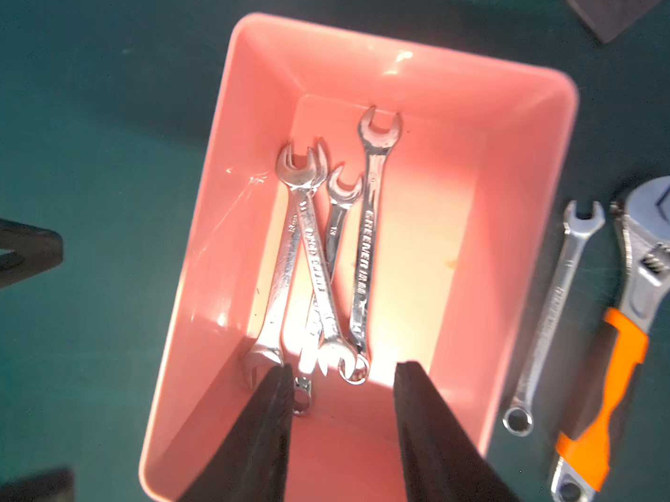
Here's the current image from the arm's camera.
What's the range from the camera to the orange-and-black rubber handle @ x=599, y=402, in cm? Around 19.7 cm.
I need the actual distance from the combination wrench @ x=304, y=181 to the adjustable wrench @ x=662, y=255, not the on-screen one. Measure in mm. roughly 231 mm
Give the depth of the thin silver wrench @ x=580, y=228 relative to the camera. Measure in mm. Its depth is about 204 mm.
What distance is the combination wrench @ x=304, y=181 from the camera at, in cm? It's roughly 22.8 cm from the lens.
